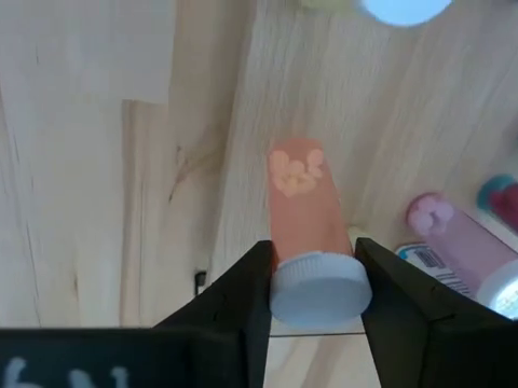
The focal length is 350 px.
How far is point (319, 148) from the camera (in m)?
0.134
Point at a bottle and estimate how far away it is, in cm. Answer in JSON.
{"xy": [507, 280], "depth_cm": 12.7}
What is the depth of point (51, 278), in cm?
20.5
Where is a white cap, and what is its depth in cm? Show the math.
Pixel: (321, 295)
Endpoints: (271, 290), (370, 290)
Apparent span = 370 - 271 = 99 px
Real span ≈ 2.4 cm
Distance from the camera = focal length × real span / apparent span = 350 × 2.4 / 99 = 8.5 cm
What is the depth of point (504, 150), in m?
0.172
